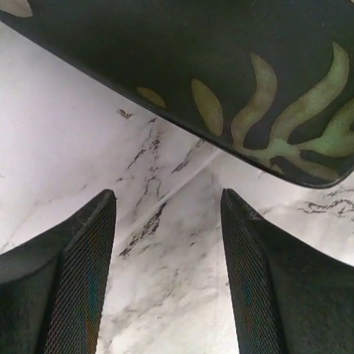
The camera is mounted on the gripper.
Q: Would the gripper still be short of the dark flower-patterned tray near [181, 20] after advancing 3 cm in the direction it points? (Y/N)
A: Y
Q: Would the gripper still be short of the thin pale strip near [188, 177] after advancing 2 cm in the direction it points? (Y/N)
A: N
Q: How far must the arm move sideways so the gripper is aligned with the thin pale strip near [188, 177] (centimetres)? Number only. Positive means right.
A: 1.1
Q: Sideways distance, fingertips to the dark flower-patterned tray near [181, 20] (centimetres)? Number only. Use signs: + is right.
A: 0.8
